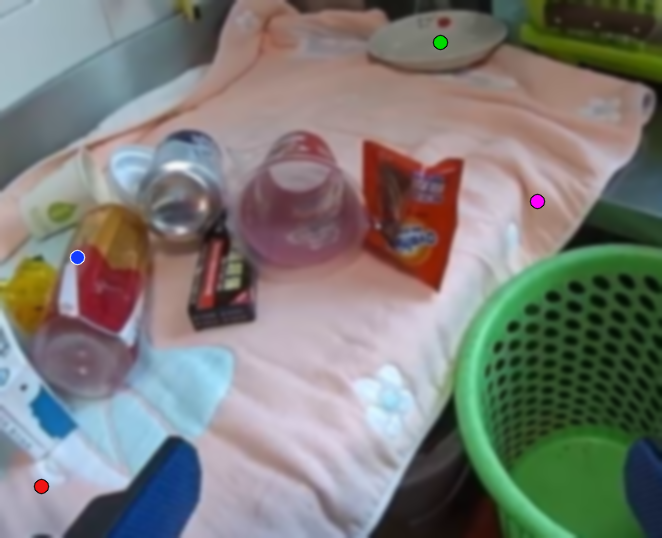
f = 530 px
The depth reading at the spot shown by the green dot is 0.649 m.
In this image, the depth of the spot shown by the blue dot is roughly 0.320 m.
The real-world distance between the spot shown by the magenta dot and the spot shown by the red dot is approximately 0.419 m.
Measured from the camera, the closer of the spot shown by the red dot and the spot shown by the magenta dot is the spot shown by the red dot.
